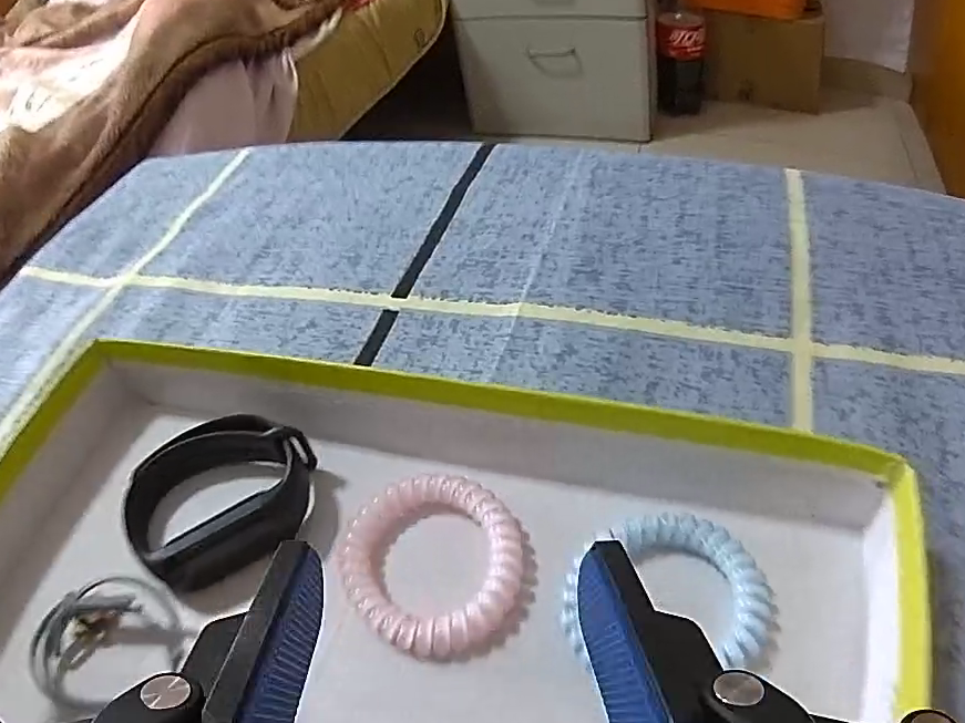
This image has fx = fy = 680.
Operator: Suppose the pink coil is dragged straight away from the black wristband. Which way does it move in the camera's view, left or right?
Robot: right
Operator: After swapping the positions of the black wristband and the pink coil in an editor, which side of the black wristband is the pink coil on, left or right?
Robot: left
